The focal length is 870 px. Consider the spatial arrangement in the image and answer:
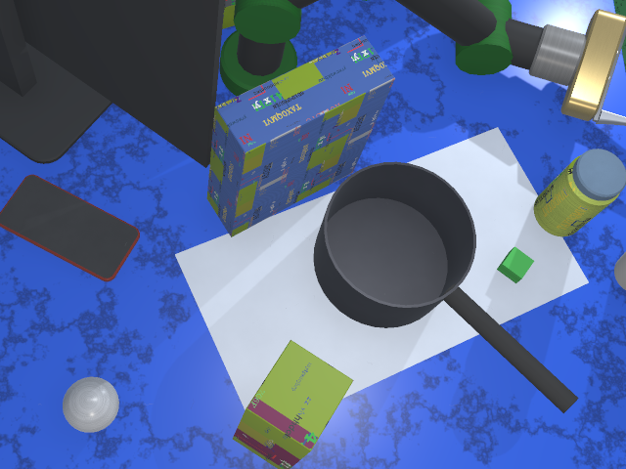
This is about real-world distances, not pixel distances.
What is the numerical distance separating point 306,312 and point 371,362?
3.65 inches

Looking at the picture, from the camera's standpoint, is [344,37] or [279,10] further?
[344,37]

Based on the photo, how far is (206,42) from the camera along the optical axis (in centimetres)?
72.4

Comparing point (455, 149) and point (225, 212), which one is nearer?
point (225, 212)

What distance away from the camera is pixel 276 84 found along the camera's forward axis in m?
0.841

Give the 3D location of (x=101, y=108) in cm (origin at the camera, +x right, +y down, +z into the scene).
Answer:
(-25.3, -15.0, 104.2)

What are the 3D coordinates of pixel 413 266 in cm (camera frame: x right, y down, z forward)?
(11.9, 3.8, 103.6)

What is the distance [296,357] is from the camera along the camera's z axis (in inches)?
30.63

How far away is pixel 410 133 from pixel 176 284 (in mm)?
353

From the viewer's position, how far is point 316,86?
2.779 feet

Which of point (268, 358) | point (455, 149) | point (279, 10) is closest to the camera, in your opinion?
point (279, 10)

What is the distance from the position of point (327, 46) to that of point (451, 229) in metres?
0.300

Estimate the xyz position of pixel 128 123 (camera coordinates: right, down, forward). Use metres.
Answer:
(-0.222, -0.134, 1.052)

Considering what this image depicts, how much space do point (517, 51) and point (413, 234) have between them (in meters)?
0.271

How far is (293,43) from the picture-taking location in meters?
1.126

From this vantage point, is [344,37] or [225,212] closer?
[225,212]

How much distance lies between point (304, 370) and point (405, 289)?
28.0 centimetres

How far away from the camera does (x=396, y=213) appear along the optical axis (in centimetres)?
105.7

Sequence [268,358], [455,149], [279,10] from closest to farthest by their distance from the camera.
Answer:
[279,10]
[268,358]
[455,149]

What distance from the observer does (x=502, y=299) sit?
1.042m

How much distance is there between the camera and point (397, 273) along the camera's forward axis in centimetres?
103.0

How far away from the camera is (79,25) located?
0.847m

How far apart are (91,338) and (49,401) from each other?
7.9 centimetres
